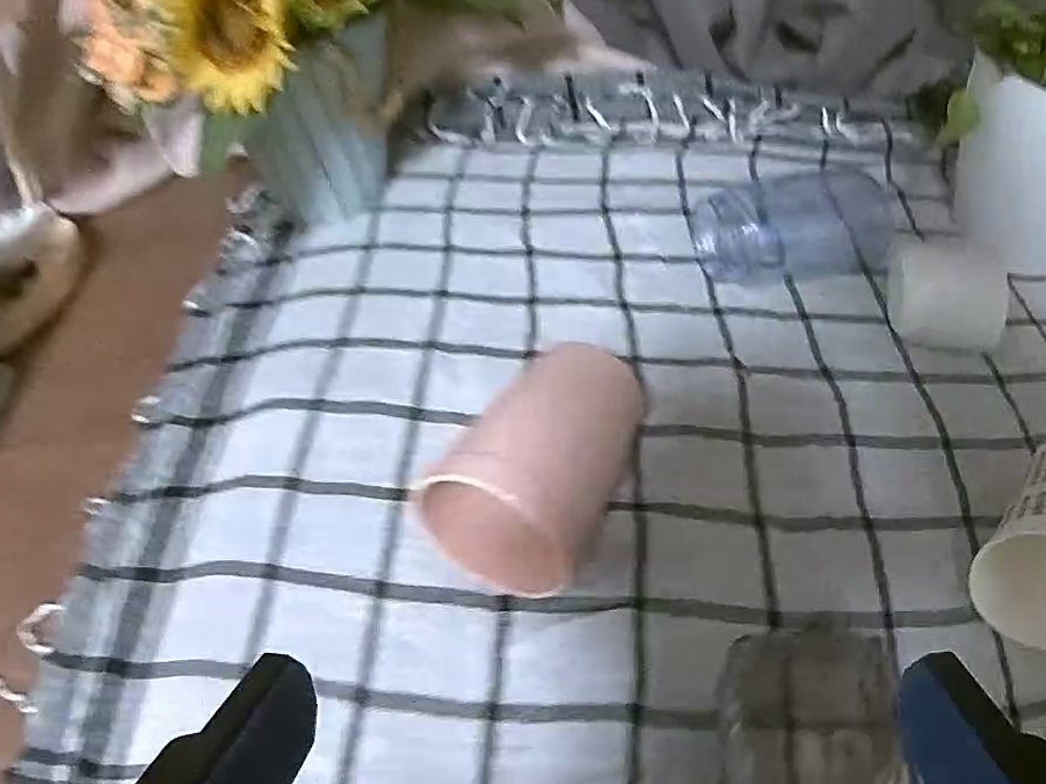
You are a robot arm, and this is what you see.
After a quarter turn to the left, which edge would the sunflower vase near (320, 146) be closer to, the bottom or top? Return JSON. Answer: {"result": "bottom"}
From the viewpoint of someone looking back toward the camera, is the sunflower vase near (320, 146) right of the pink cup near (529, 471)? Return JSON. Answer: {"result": "yes"}
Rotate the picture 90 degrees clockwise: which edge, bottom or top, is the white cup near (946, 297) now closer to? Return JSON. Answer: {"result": "bottom"}
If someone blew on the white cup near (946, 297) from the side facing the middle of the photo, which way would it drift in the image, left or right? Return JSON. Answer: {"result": "right"}
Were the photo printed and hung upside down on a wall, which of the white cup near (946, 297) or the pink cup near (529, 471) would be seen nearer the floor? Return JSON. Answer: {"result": "the white cup"}
